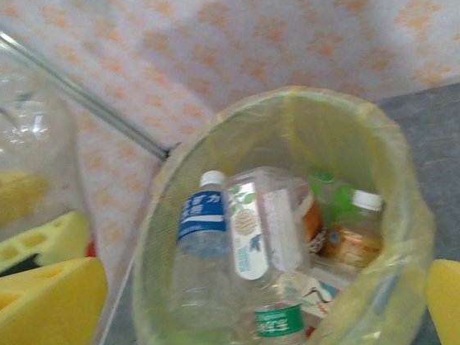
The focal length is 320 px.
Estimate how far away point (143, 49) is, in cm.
62.2
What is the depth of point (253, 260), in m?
0.258
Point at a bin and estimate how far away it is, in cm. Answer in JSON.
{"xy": [400, 181], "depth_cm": 21.5}
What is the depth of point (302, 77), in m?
0.610
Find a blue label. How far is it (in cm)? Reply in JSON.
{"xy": [201, 221], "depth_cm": 31.0}
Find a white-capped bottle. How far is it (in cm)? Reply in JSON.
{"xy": [196, 283], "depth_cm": 28.0}
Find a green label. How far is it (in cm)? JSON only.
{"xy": [279, 320], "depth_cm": 25.4}
